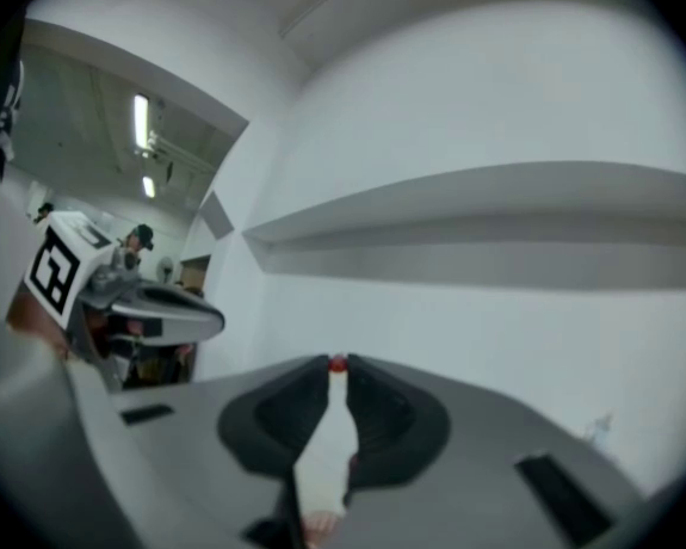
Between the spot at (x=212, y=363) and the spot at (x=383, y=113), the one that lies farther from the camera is the spot at (x=212, y=363).
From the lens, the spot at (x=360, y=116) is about 0.399 metres away.
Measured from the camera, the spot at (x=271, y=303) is 0.737 metres away.
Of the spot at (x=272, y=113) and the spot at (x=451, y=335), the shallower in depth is the spot at (x=451, y=335).
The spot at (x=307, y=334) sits 0.563 metres from the camera.
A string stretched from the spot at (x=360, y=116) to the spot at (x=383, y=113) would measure 0.087 metres.
